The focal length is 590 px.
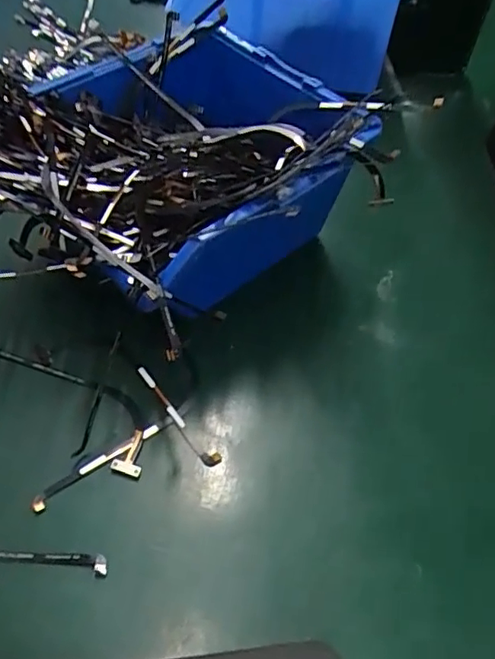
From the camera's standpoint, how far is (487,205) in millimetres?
300

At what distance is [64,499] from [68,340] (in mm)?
68

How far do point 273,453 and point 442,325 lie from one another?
0.096 metres

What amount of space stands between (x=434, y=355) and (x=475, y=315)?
26 millimetres

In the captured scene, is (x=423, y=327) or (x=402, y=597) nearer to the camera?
(x=402, y=597)

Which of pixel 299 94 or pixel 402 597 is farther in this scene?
pixel 299 94

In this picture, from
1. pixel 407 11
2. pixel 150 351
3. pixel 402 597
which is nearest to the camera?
pixel 402 597

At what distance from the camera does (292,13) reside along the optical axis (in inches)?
12.59

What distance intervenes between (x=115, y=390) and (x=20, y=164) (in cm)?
9.2

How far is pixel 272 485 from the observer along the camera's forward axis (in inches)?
8.24

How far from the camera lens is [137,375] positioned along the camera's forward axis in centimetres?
23.3

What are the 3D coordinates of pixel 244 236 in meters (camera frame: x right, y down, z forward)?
(-0.001, -0.033, 0.211)

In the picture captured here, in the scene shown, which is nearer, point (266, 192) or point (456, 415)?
point (266, 192)

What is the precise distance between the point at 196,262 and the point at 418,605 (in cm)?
13.4

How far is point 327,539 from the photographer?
198mm

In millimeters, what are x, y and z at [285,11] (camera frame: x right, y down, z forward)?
(21, -171, 321)

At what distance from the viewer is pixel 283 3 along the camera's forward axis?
309 mm

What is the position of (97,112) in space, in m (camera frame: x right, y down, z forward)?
(-0.063, -0.091, 0.248)

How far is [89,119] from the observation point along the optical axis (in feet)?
0.816

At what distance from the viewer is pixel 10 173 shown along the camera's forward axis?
21.4 centimetres

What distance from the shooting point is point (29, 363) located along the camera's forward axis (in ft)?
0.764

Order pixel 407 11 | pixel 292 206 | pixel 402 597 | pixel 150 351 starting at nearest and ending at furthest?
pixel 402 597, pixel 292 206, pixel 150 351, pixel 407 11

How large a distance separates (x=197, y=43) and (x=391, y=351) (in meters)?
0.166
